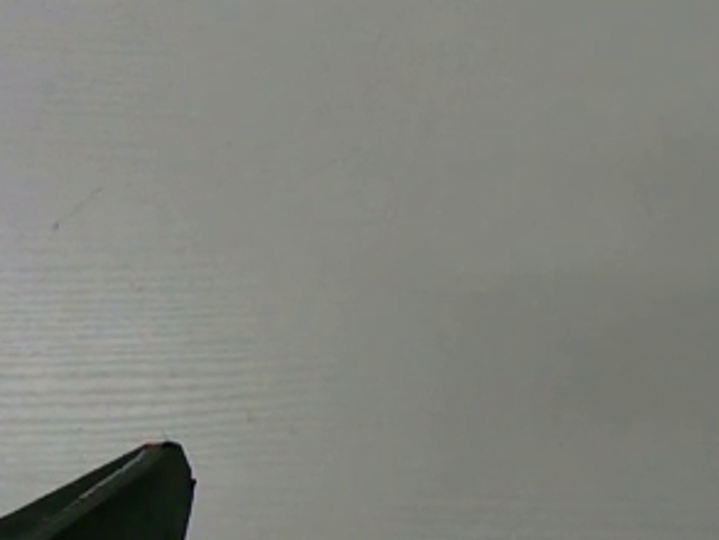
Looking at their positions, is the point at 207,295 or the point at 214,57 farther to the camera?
the point at 214,57

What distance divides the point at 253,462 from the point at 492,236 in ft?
0.354

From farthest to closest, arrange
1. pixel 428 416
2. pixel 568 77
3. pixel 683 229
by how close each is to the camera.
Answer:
1. pixel 568 77
2. pixel 683 229
3. pixel 428 416

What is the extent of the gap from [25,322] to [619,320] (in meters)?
0.191

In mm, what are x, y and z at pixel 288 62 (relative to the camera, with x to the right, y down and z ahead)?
(-24, -73, 355)

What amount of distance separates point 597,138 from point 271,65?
0.390ft

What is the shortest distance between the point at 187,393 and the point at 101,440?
0.029 m

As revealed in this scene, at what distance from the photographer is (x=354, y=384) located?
0.307m

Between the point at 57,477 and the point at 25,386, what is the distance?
3.1 centimetres

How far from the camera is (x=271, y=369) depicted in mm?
310

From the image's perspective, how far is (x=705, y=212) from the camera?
32.8cm

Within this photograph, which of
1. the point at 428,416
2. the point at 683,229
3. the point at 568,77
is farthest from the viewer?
the point at 568,77

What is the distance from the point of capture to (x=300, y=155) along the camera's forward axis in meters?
0.340

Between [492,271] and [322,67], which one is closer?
[492,271]

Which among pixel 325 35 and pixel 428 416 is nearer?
pixel 428 416

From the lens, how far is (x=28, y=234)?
0.330 m

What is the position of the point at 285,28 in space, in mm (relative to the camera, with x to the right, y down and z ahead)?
(-26, -87, 360)

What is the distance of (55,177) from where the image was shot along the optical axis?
1.110ft

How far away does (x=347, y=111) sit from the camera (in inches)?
13.63

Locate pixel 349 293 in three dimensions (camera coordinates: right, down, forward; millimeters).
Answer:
(-3, 8, 319)

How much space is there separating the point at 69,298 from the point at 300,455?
9.1 cm

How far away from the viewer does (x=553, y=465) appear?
29.5 centimetres

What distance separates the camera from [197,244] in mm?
327
